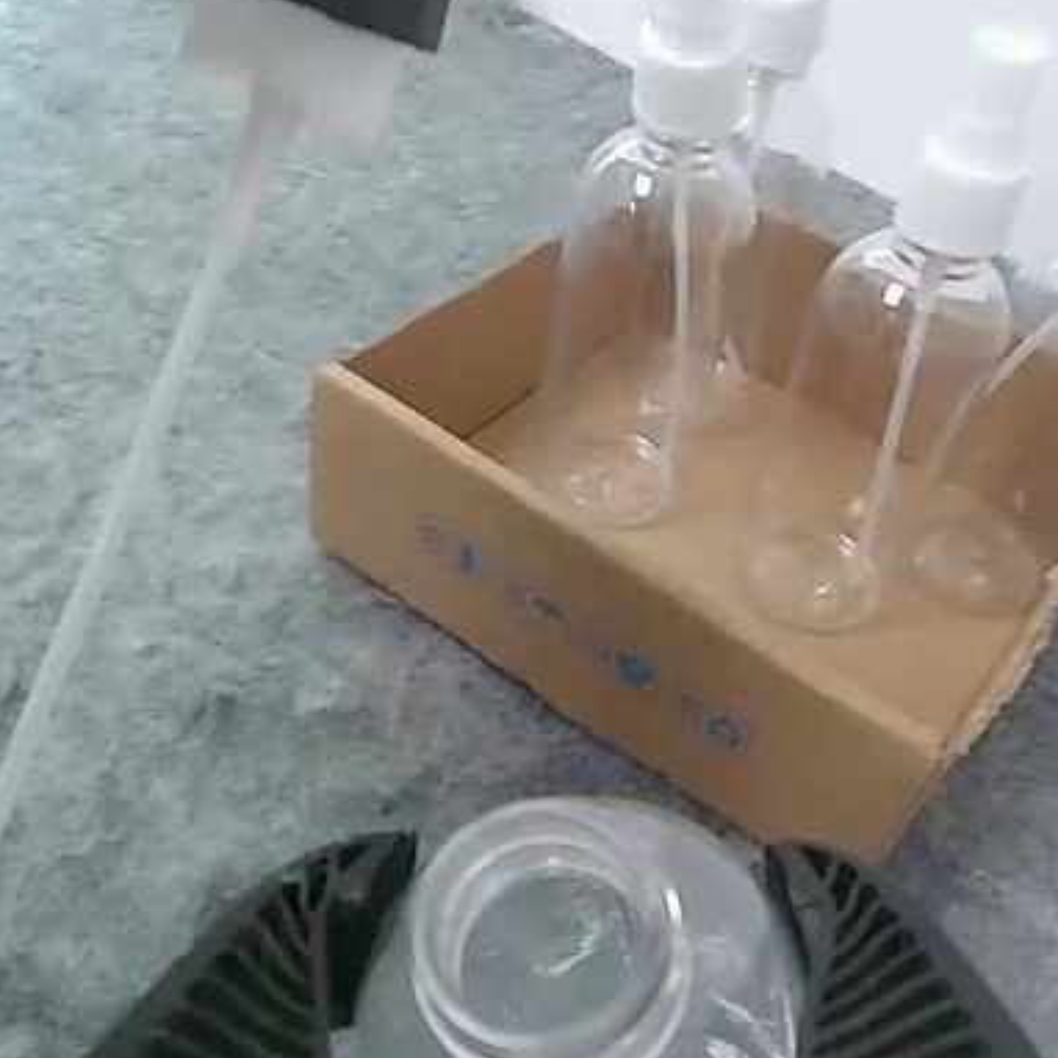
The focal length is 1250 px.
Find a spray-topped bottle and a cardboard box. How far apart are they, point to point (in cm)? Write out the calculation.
Spray-topped bottle: pixel (660, 228), depth: about 27.8 cm
Cardboard box: pixel (821, 738), depth: about 24.0 cm
Offset in the image plane: about 11.4 cm
Depth offset = 27.8 - 24.0 = 3.8 cm
Distance = sqrt(offset in the image plane^2 + depth offset^2) = sqrt(11.4^2 + 3.8^2) = 12.0 cm
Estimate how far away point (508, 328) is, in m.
0.337
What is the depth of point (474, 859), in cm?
11.9
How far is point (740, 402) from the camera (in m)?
0.384
